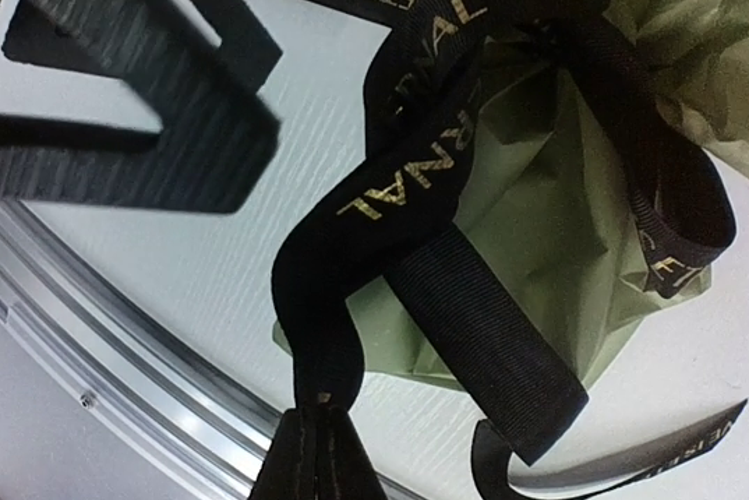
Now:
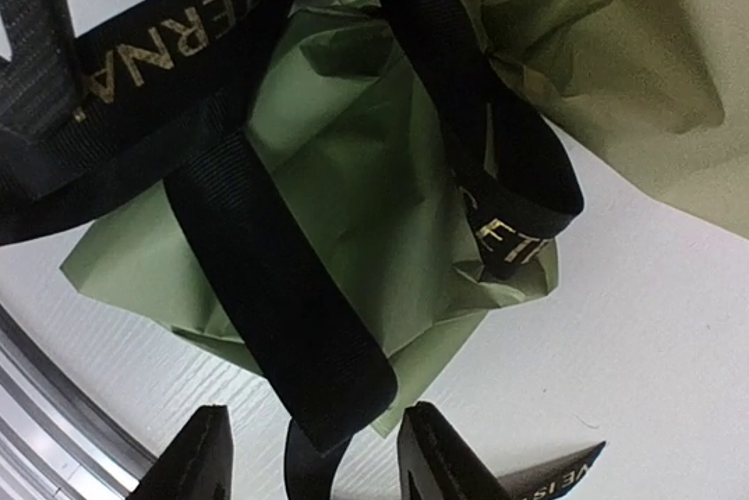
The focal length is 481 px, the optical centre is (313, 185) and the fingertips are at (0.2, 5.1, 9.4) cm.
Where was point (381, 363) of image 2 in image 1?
[578, 391]
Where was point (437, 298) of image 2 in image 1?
[610, 311]
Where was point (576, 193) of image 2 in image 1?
[732, 227]
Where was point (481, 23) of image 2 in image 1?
[637, 53]
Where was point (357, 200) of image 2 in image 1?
[540, 242]
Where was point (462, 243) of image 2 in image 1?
[630, 260]
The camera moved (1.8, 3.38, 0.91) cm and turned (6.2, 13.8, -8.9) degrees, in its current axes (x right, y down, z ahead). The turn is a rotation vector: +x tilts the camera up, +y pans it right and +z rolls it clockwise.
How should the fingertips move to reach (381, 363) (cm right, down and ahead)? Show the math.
In image 1: (578, 391)
Lens distortion: too large to triangulate
Estimated depth ≈ 10.5 cm
Right of the camera ≈ 1.6 cm
Down from the camera ≈ 4.1 cm
Offset = (right, down, depth) − fingertips = (1.6, 4.1, 10.5) − (0.2, 5.1, 9.4) = (1.4, -1.0, 1.1) cm
Between the fingers? maybe
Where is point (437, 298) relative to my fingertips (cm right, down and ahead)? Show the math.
In image 1: (610, 311)
Lens distortion: too large to triangulate
Estimated depth ≈ 12.4 cm
Right of the camera = (x − centre x) × depth ÷ focal length = (437 − 313) × 12.4 ÷ 481 = 3.2 cm
Down from the camera = (y − centre y) × depth ÷ focal length = (298 − 185) × 12.4 ÷ 481 = 2.9 cm
Offset = (right, down, depth) − fingertips = (3.2, 2.9, 12.4) − (0.2, 5.1, 9.4) = (3.0, -2.2, 3.0) cm
Between the fingers? no
